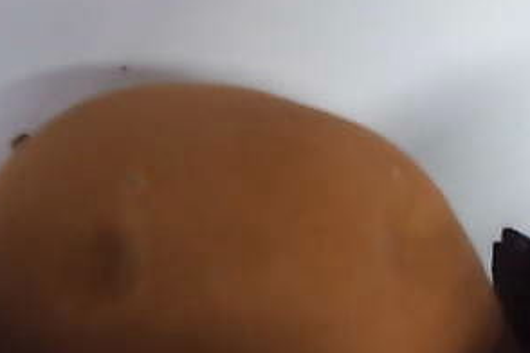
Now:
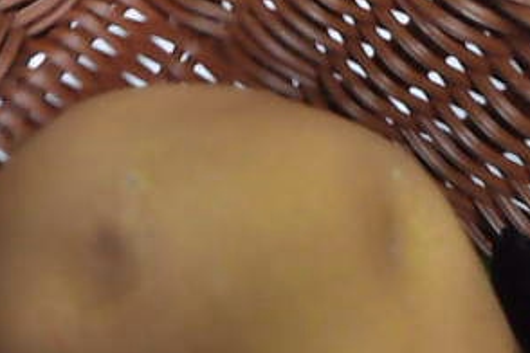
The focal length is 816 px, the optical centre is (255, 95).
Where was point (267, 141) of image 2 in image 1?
moved
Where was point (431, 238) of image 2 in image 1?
moved
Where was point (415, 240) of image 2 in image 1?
moved
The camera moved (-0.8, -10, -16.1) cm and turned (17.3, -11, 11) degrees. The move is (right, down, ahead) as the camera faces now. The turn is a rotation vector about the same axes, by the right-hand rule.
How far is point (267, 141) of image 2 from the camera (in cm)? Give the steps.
Match in image 1: it moved, so can't triangulate
Estimated depth ≈ 9.1 cm
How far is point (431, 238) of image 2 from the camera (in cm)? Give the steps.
Match in image 1: it moved, so can't triangulate
Estimated depth ≈ 9.3 cm
